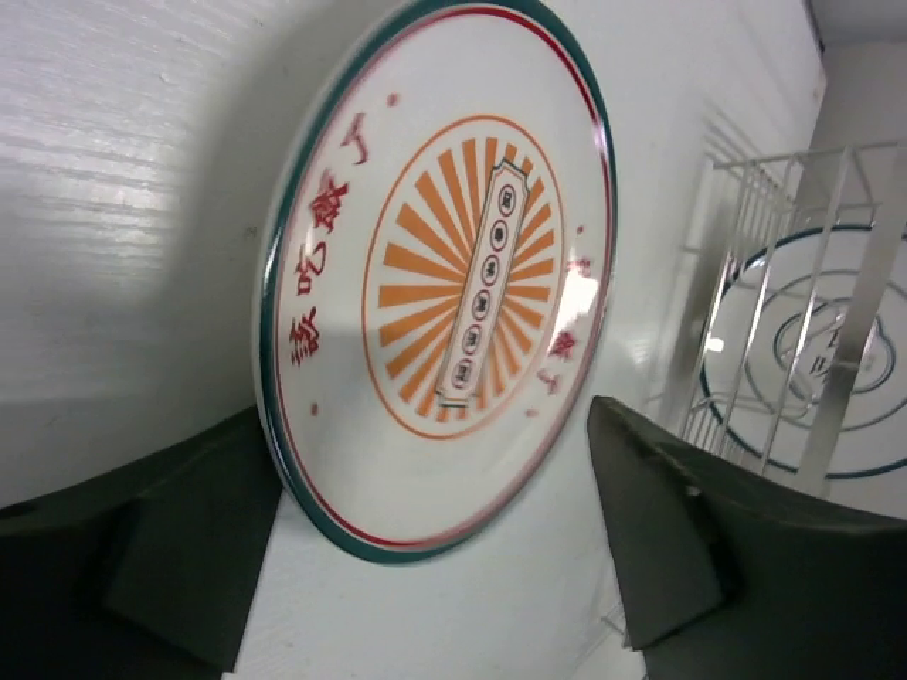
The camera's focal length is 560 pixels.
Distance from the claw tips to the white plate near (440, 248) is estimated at 5 cm.
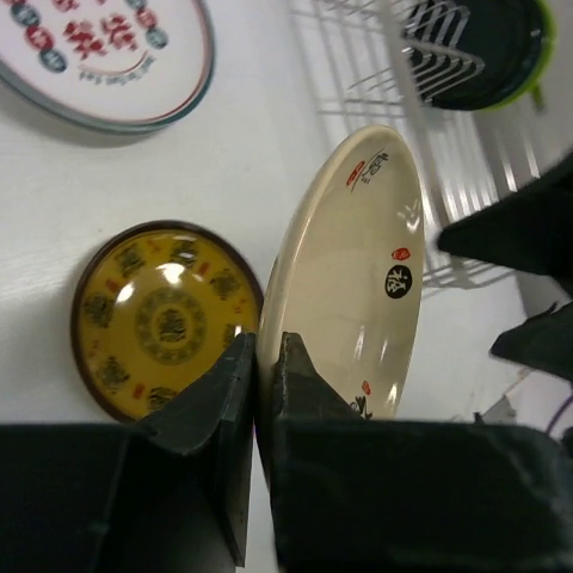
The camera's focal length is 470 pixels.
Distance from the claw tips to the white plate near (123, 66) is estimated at 26 cm.
